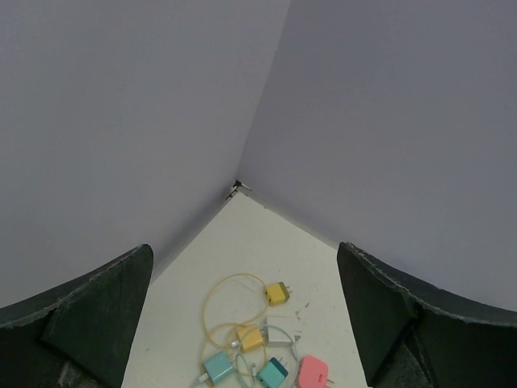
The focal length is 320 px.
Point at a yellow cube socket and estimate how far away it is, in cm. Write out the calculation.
Location: (250, 337)
Edge pixels: (246, 327), (254, 348)
Apparent size = sqrt((254 - 246)^2 + (348 - 327)^2) = 22 px
Real size: about 4.1 cm
Depth = focal length * real size / apparent size = 320 * 4.1 / 22 = 59.6 cm
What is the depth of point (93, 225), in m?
0.435
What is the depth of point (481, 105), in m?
0.560
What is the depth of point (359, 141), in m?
0.700
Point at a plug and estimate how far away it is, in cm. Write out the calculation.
Location: (277, 293)
Edge pixels: (266, 297), (288, 290)
Apparent size = sqrt((288 - 266)^2 + (297 - 290)^2) = 23 px
Real size: about 5.1 cm
Depth = focal length * real size / apparent size = 320 * 5.1 / 23 = 71.0 cm
